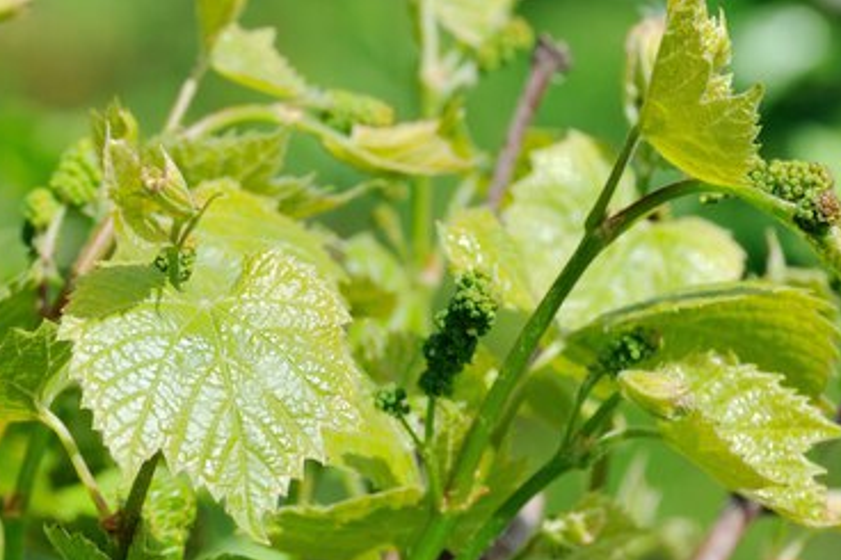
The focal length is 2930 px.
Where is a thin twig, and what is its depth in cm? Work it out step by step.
Position in the image: (526, 113)
Opposite edges: (490, 204), (556, 42)
Apparent size = sqrt((556 - 490)^2 + (204 - 42)^2) = 175 px
Physical size ≈ 4.4 cm
Distance = focal length * physical size / apparent size = 2930 * 4.4 / 175 = 73.7 cm
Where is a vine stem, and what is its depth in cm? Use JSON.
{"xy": [476, 453], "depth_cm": 57.1}
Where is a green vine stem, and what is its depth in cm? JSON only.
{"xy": [17, 538], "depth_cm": 64.8}
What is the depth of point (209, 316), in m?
0.555
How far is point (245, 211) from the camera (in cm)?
60.4
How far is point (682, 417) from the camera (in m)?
0.558
